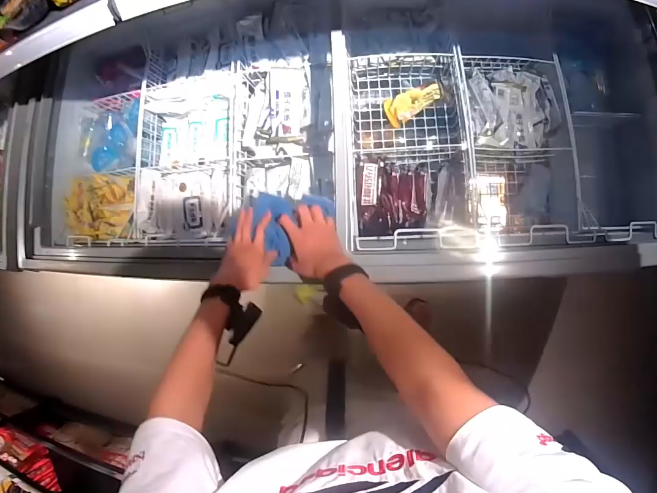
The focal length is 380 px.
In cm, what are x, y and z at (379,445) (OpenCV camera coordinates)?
(5.7, 21.6, 36.5)

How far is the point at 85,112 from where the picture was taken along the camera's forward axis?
1000 mm

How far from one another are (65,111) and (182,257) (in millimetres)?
672

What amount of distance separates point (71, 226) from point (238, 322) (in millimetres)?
770

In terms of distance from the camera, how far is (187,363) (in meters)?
0.418

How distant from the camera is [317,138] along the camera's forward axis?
2.927 feet

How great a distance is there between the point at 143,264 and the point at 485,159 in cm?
91.8

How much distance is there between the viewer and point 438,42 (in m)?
0.937

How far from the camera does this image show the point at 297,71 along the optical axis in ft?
2.926

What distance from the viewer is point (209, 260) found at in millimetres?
829

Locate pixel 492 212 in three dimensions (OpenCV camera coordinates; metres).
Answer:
(0.468, -0.091, 0.997)

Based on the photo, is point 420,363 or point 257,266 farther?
point 257,266

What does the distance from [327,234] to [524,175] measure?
26.20 inches

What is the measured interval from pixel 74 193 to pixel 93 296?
78.1 cm

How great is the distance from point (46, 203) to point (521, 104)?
4.427 feet

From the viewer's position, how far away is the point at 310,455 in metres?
0.382

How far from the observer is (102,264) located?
816mm

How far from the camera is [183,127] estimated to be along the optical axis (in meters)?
0.999

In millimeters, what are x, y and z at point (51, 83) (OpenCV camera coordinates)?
(-838, -483, 831)
